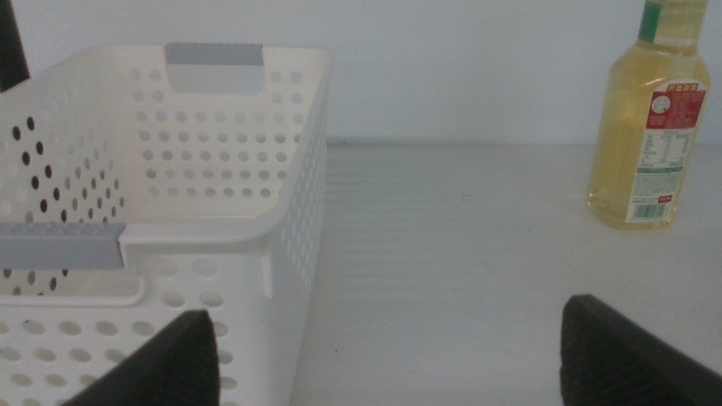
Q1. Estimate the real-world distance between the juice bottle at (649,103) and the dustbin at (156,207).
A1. About 15.3 in, straight-line.

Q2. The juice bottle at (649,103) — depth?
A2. About 16.6 in from the camera.

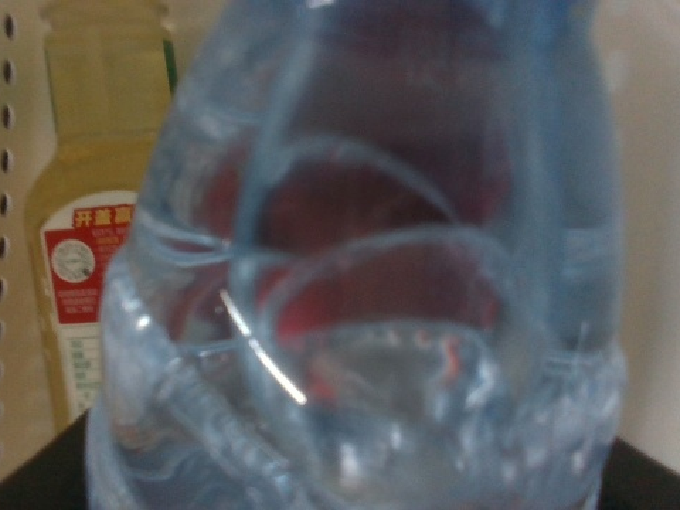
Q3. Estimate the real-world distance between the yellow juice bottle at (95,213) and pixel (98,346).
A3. About 1.8 in, straight-line.

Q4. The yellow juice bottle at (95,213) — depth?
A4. About 8.6 in from the camera.

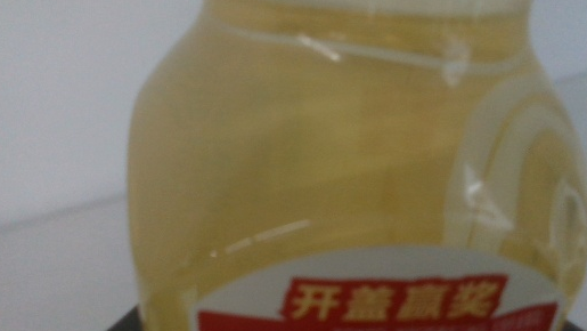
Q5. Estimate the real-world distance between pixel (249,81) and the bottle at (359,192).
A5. About 4.3 in, straight-line.

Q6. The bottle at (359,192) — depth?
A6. About 14.2 in from the camera.

